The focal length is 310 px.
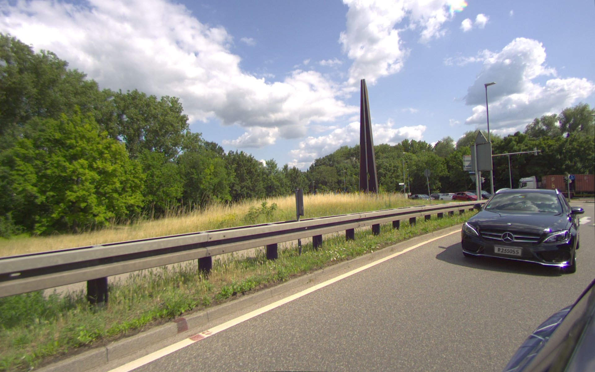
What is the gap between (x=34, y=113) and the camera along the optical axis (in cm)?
5368

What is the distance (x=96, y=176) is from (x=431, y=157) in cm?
6906

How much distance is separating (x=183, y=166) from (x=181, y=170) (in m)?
1.80

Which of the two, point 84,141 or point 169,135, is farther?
point 169,135

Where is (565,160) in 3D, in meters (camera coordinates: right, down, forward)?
(49.49, -3.79, 56.04)

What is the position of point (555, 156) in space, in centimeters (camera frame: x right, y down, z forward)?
(4807, -466, 5648)

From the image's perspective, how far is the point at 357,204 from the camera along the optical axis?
19647 mm

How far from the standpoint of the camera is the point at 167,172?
166ft

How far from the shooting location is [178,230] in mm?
10673

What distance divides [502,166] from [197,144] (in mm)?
69584

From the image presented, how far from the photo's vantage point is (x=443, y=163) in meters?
72.2

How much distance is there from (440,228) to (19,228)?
141ft

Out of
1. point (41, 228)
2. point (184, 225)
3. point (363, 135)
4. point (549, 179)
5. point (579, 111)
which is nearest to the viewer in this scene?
point (184, 225)

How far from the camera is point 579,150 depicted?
55816mm

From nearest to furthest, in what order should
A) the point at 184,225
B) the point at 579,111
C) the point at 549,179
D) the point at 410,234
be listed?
the point at 410,234
the point at 184,225
the point at 549,179
the point at 579,111

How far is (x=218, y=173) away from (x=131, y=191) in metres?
19.5

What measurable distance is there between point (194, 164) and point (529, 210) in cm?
5780

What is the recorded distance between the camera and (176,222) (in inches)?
425

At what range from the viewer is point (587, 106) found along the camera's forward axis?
68.0 metres

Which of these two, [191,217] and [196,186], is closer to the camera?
[191,217]

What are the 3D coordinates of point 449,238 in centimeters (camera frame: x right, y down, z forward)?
(450, 155, 888)

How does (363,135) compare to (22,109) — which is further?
(22,109)

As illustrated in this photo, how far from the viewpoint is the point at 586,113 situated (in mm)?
68952
